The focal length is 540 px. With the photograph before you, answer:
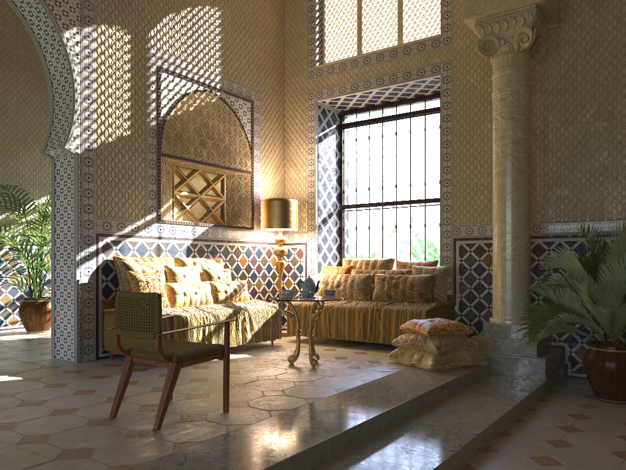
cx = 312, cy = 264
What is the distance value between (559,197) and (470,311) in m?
2.42

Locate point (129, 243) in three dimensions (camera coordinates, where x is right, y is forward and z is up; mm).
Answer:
(-2981, 8783, 347)

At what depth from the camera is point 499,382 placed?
24.9 feet

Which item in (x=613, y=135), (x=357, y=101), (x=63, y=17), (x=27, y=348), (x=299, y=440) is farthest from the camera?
(x=357, y=101)

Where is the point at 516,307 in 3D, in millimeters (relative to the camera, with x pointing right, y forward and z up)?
(3158, 8385, -654)

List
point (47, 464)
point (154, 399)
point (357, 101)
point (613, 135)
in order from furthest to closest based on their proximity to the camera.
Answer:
point (357, 101)
point (613, 135)
point (154, 399)
point (47, 464)

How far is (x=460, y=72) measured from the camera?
982 cm

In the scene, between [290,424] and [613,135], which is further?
[613,135]

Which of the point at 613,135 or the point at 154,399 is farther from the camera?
the point at 613,135

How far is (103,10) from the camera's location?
27.6 feet

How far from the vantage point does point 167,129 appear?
941cm

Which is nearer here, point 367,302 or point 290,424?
point 290,424

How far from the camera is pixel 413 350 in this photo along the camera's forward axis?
309 inches

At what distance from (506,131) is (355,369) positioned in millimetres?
4379

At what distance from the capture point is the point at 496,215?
8589mm

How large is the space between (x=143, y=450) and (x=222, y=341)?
441cm

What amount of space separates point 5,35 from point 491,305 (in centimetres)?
1187

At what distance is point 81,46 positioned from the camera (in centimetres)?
809

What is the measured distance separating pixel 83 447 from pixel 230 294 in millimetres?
5341

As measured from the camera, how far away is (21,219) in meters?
12.4

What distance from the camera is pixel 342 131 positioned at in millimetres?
12379

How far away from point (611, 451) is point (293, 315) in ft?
13.9

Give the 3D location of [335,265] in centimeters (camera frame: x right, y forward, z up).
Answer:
(51, 1226, 0)
